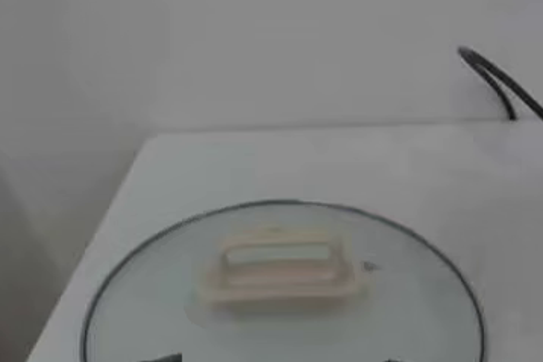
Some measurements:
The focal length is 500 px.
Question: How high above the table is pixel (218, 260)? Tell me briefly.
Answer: It's 2.1 in up.

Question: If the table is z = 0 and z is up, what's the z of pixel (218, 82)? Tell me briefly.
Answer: It's 2.4 in up.

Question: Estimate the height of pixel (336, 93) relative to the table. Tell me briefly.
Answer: It's 1.6 in up.

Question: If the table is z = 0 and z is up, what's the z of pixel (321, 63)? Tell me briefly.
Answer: Its height is 3.0 in.

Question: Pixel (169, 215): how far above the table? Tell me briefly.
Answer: It's 0.0 in up.

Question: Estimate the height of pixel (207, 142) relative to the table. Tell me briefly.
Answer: Its height is 0.0 in.

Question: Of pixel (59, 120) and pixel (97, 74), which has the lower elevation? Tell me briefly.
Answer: Pixel (59, 120) is lower.

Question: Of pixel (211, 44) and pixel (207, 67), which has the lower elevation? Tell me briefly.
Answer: It's pixel (207, 67).

